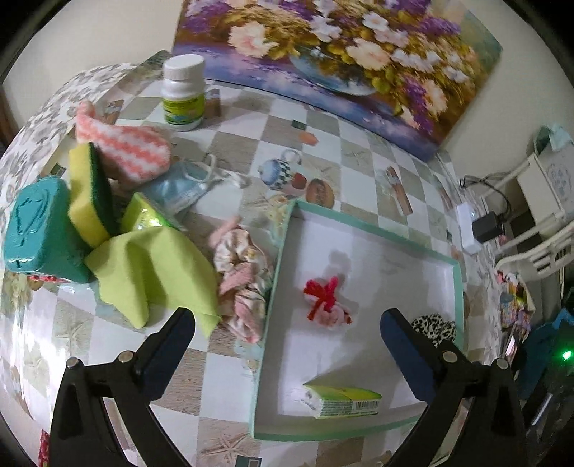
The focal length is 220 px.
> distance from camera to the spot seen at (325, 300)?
0.210m.
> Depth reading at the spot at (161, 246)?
0.158m.
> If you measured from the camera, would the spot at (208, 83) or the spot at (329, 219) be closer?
The spot at (329, 219).
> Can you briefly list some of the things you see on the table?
A tray, a sponge, crumpled cloths, a lidded bottle, a teal container
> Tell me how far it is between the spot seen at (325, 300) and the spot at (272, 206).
0.117m.
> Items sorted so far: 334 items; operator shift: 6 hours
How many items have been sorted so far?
334 items
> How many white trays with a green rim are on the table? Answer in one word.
One
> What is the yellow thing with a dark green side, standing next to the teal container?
A sponge
